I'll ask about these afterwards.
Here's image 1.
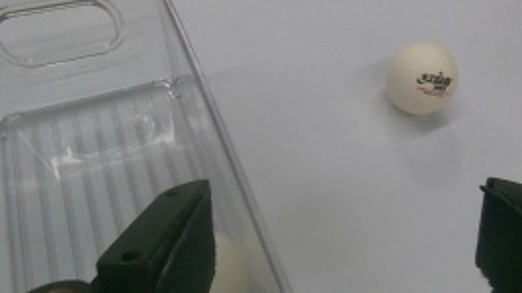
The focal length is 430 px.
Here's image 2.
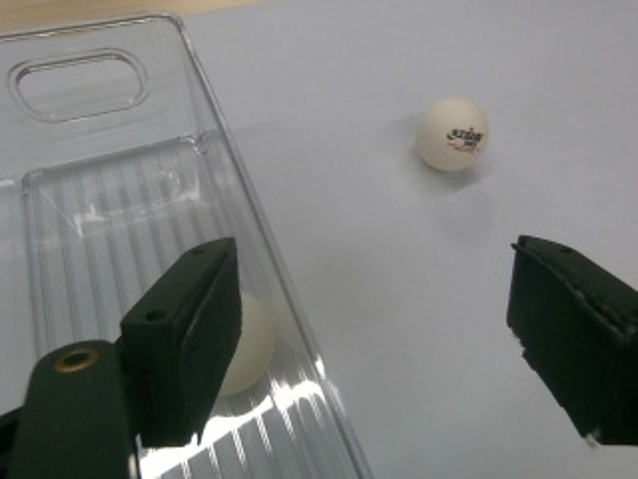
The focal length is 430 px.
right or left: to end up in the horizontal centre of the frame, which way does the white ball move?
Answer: left
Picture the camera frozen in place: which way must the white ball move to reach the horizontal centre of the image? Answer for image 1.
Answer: left
